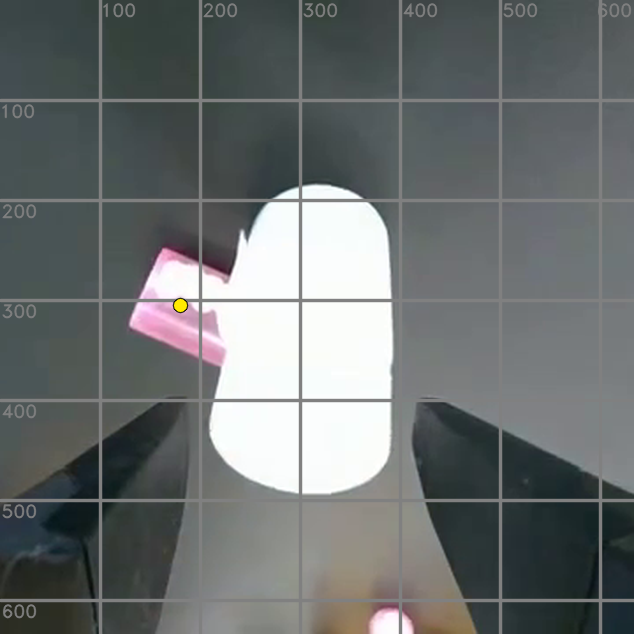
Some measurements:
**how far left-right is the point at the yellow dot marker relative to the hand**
left: 28 mm

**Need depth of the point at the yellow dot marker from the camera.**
about 143 mm

